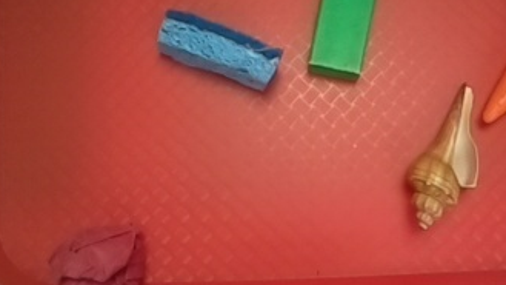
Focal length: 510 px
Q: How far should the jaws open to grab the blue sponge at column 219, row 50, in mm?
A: Roughly 26 millimeters.
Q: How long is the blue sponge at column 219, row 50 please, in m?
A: It measures roughly 0.069 meters.
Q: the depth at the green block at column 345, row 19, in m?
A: Its depth is about 0.286 meters.
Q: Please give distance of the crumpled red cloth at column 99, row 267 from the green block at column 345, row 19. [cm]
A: That's roughly 19.0 centimeters.
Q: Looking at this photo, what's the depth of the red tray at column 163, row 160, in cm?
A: 29.4 centimeters from the camera.
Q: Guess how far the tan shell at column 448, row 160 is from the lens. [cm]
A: Roughly 27.4 centimeters from the viewpoint.
